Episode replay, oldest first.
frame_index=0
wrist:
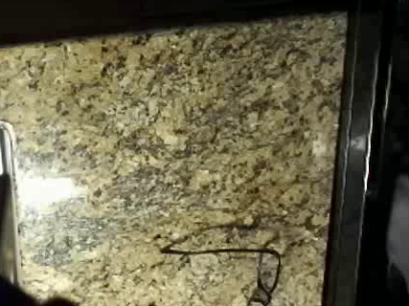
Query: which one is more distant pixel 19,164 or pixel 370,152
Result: Pixel 370,152.
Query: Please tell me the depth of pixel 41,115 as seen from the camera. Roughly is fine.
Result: 76 cm.
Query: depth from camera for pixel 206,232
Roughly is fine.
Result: 90 cm.
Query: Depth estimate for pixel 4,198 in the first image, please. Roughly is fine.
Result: 14 cm.
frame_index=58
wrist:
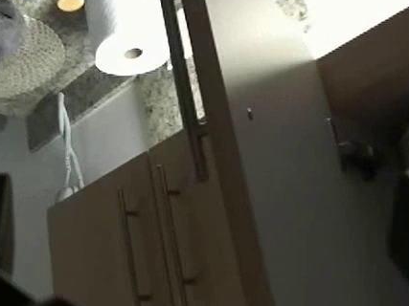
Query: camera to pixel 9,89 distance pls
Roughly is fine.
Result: 171 cm.
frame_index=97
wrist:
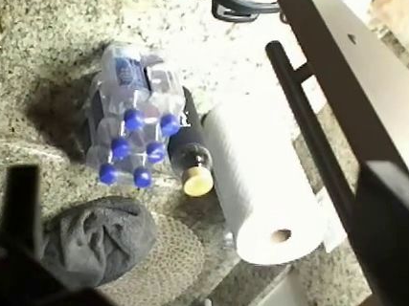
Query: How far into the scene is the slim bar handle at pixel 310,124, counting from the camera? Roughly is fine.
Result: 43 cm.
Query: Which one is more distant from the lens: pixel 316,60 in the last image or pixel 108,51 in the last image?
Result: Pixel 108,51 in the last image.
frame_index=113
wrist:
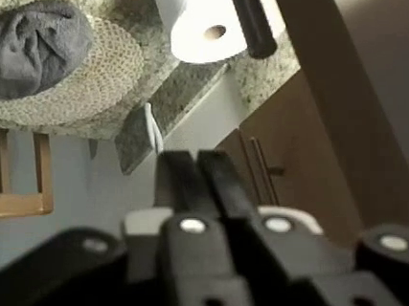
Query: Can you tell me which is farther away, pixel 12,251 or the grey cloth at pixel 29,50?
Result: Pixel 12,251.
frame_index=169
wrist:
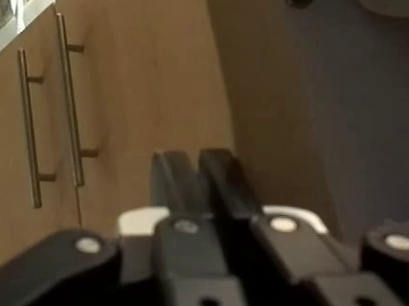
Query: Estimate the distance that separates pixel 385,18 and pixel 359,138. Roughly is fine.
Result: 16 cm.
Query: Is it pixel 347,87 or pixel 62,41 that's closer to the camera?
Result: Pixel 347,87.
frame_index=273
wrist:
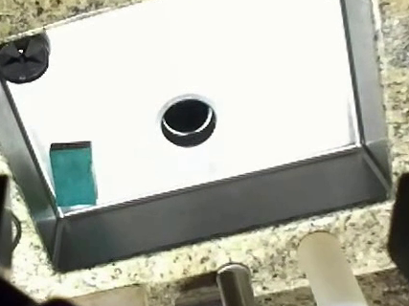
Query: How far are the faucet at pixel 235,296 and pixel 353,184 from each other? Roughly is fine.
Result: 36 cm.
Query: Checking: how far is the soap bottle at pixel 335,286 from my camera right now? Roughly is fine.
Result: 99 cm.
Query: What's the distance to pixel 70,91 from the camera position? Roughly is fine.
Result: 109 cm.
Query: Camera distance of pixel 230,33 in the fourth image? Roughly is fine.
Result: 121 cm.
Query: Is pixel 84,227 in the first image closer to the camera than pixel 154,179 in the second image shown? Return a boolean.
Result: True
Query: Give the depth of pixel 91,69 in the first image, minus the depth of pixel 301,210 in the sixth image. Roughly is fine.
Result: -34 cm.
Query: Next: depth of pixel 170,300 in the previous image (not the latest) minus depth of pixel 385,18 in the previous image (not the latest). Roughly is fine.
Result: -63 cm.
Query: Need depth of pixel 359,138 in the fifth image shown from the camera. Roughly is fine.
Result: 64 cm.
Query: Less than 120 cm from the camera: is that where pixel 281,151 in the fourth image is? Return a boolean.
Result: True
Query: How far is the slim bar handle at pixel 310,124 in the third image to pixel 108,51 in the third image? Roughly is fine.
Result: 82 cm.
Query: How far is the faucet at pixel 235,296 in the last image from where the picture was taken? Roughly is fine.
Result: 83 cm.
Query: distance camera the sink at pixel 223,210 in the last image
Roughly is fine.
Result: 113 cm.
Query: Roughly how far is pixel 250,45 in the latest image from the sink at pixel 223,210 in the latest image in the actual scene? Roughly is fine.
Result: 26 cm.
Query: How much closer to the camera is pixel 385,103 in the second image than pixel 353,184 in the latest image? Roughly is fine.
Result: 24 cm.
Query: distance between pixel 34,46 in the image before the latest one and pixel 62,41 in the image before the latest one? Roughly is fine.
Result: 10 cm.
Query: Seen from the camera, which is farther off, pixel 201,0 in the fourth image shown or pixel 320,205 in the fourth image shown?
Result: Pixel 201,0 in the fourth image shown.
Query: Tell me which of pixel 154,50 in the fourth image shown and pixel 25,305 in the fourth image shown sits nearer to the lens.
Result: Pixel 25,305 in the fourth image shown.
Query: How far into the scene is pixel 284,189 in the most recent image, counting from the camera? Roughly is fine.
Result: 115 cm.
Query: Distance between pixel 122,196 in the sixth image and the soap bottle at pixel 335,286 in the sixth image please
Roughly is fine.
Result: 39 cm.
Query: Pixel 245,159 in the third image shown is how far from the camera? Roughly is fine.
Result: 128 cm.
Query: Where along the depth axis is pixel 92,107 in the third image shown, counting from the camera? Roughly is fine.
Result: 123 cm.
